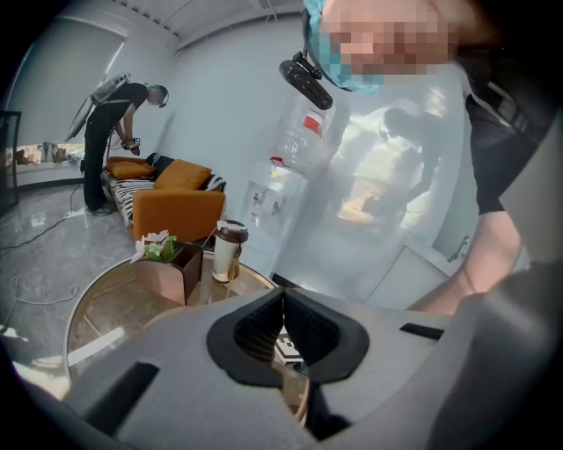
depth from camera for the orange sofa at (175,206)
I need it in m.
That's 0.680 metres.
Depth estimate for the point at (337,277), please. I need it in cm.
Roughly 90.0 centimetres from the viewpoint.
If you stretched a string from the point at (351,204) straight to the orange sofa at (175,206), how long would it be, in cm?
109.9 centimetres or so.
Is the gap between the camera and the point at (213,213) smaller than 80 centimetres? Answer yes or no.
No.
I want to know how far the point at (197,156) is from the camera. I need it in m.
The point at (197,156) sits about 1.118 metres away.
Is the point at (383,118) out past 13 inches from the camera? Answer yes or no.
Yes.
